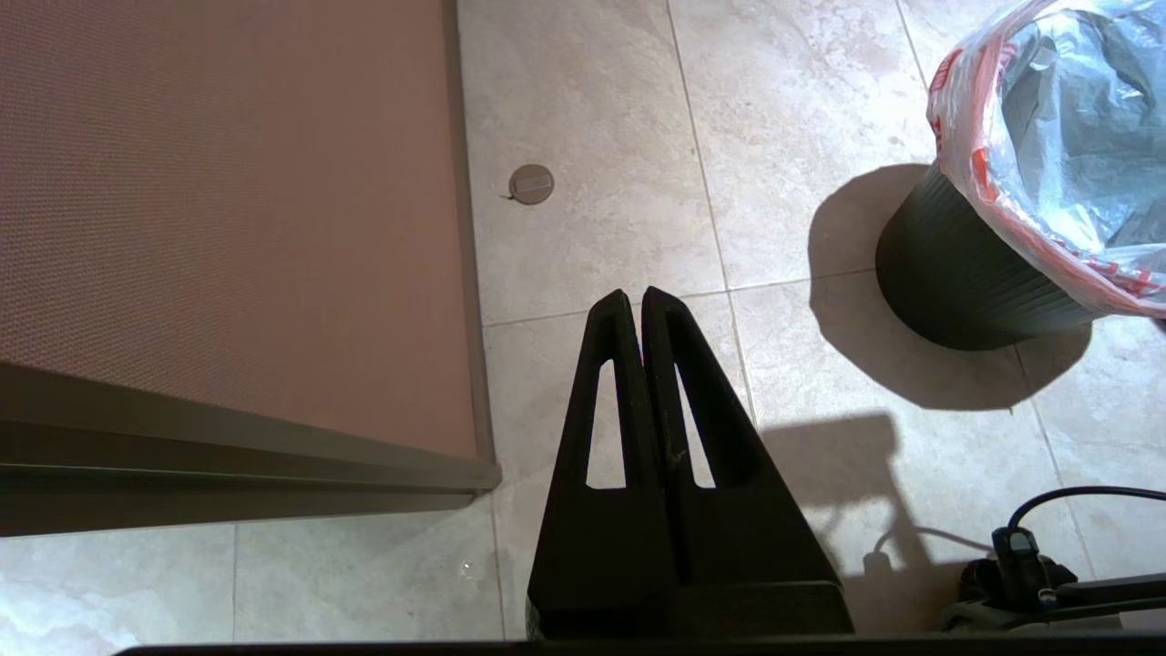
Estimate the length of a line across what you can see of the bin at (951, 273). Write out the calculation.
Physical size: about 17.9 cm
Edge pixels: (892, 216), (1021, 341)
Size in pixels = sqrt((1021 - 892)^2 + (341 - 216)^2) = 180 px
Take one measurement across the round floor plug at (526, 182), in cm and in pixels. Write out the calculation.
Physical size: about 6.0 cm
Edge pixels: (509, 177), (552, 191)
Size in pixels = sqrt((552 - 509)^2 + (191 - 177)^2) = 45 px
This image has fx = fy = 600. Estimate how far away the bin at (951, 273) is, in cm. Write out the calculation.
Distance from the camera = focal length * physical size / size in pixels = 600 * 17.9 / 180 = 59.7 cm
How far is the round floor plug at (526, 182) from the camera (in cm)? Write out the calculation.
Distance from the camera = focal length * physical size / size in pixels = 600 * 6.0 / 45 = 80.0 cm
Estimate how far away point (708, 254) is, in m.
0.737
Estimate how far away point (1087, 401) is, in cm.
64.6
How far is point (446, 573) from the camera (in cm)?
64.4
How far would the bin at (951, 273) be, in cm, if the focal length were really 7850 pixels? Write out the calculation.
Distance from the camera = focal length * physical size / size in pixels = 7850 * 17.9 / 180 = 780.6 cm
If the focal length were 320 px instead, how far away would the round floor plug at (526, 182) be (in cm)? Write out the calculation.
Distance from the camera = focal length * physical size / size in pixels = 320 * 6.0 / 45 = 42.7 cm
